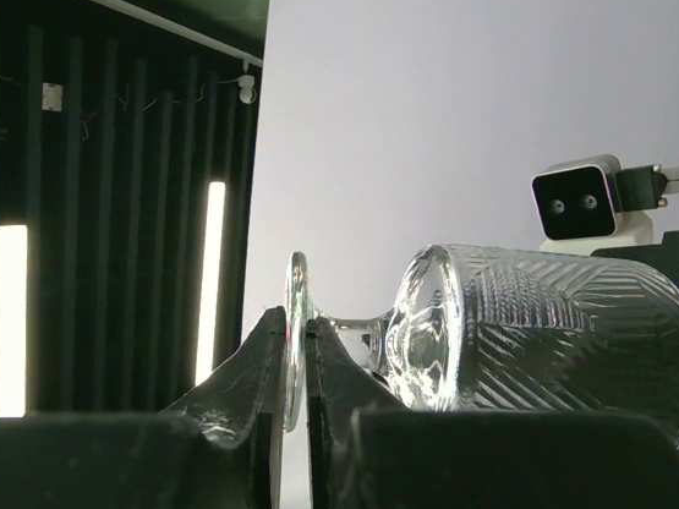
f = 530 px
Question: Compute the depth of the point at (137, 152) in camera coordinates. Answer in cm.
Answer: 197.0

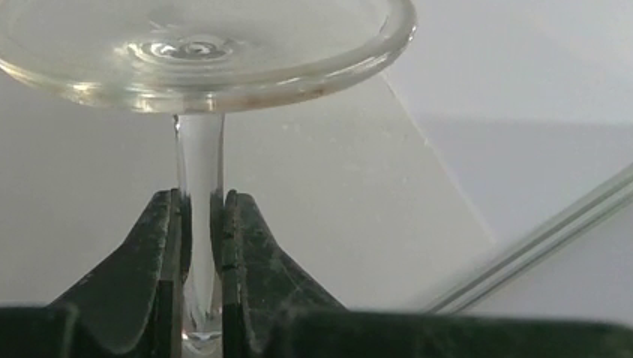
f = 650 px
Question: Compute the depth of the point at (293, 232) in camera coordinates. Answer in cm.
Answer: 85.9

